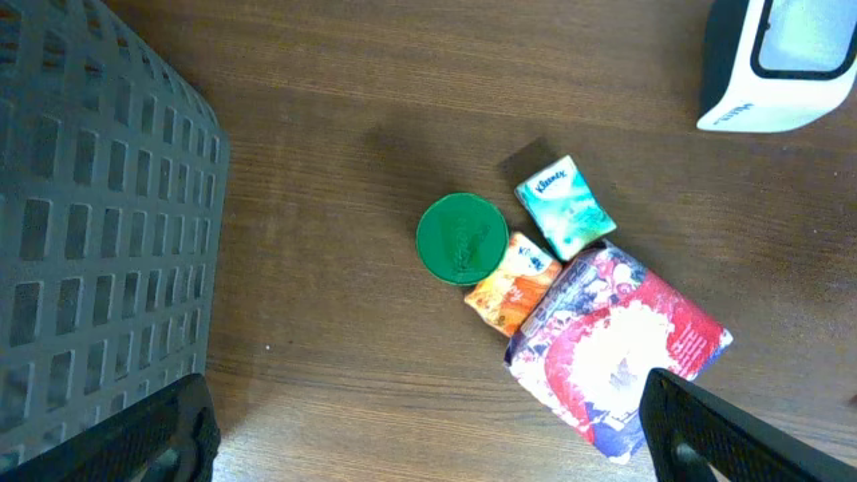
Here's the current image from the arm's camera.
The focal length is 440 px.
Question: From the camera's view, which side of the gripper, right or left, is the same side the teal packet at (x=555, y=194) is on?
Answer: right

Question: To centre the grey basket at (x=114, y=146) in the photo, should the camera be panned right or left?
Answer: left

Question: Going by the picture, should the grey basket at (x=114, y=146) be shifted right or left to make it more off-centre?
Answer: left

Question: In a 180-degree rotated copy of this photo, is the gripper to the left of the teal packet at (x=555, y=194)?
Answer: no

